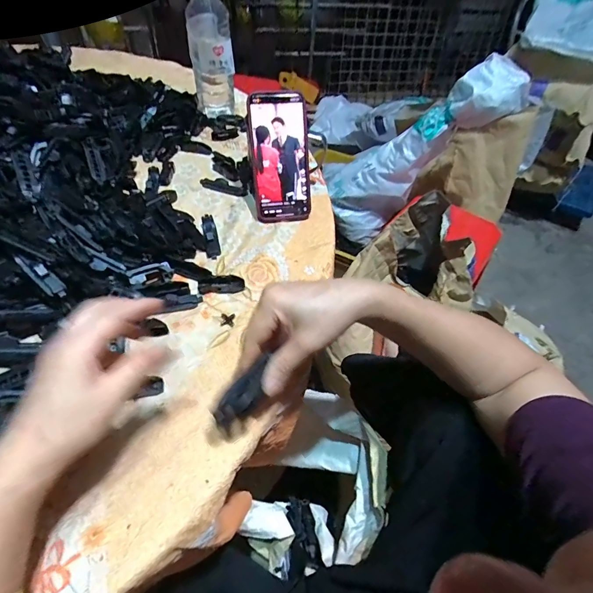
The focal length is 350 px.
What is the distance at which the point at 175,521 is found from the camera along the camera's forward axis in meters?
0.27

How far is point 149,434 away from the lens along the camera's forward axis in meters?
0.31

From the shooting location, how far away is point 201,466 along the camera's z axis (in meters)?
0.30

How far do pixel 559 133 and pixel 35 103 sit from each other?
149.0 cm

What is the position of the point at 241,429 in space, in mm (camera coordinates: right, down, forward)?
(-50, 120, 316)

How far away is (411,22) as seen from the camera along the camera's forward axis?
1492 millimetres

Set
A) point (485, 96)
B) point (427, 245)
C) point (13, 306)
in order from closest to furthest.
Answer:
point (13, 306)
point (485, 96)
point (427, 245)

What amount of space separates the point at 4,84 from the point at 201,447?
1.781 ft

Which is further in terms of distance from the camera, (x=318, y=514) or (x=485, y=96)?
(x=485, y=96)

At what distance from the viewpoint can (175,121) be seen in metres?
0.60

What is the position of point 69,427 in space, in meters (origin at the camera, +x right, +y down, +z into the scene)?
(-0.141, 0.081, 0.218)

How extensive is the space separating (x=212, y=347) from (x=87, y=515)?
168mm

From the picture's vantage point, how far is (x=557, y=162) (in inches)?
56.60

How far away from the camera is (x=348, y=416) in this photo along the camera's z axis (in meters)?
0.51

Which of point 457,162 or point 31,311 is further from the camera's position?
point 457,162

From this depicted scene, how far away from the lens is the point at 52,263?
1.136 feet

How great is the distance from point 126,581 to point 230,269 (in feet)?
0.98

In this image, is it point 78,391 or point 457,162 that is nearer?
point 78,391

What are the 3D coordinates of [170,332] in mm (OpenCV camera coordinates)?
(-134, 39, 373)

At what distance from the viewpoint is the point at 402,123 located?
1.02 metres

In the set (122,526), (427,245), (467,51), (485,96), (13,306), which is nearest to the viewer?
(122,526)

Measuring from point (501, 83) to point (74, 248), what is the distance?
2.610 ft

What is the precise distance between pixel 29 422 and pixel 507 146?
1084 mm
